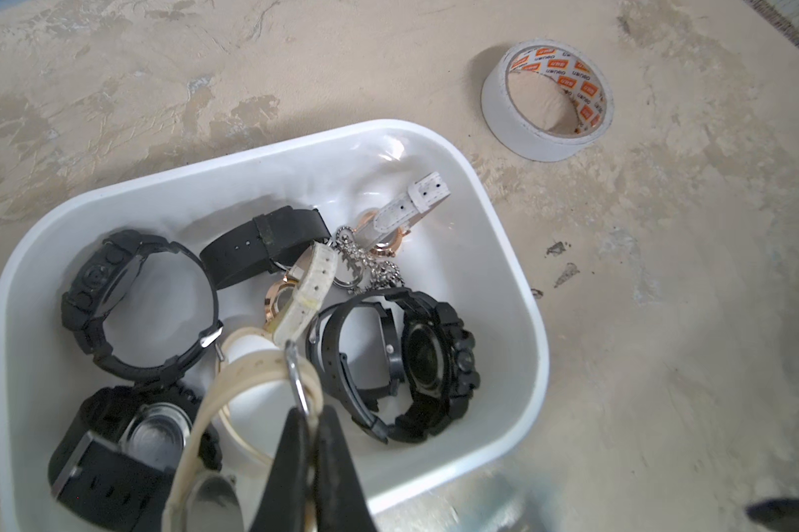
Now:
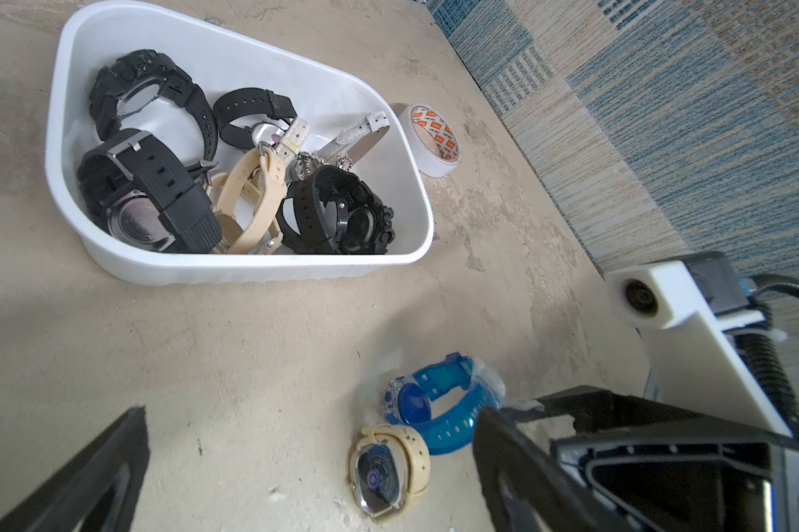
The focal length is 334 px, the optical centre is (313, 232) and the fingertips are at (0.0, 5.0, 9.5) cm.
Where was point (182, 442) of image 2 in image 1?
out of view
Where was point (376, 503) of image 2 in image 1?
out of view
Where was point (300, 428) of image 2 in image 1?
out of view
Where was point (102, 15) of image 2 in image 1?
[33, 248]
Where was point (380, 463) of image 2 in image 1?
out of view
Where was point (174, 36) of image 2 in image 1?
[127, 206]
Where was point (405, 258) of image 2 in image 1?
[498, 448]
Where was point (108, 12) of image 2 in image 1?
[38, 240]
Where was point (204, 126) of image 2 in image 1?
[205, 272]
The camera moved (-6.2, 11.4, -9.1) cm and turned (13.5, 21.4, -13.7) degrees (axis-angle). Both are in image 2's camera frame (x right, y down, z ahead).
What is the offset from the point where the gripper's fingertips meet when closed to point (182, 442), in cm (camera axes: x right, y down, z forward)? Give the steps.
In image 1: out of view, so can't triangulate
Depth by eye ≈ 17.4 cm
Right of the camera ≈ -6.8 cm
Down from the camera ≈ 10.3 cm
Offset = (right, down, depth) - fingertips = (-6.8, 10.3, 17.4) - (0.0, 5.0, 9.5) = (-6.8, 5.3, 7.9) cm
Between the fingers? no
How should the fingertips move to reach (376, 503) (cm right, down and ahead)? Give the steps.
In image 1: out of view, so can't triangulate
Depth by eye ≈ 19.6 cm
Right of the camera ≈ 3.7 cm
Down from the camera ≈ 15.0 cm
Offset = (right, down, depth) - fingertips = (3.7, 15.0, 19.6) - (0.0, 5.0, 9.5) = (3.7, 10.0, 10.1) cm
Between the fingers? no
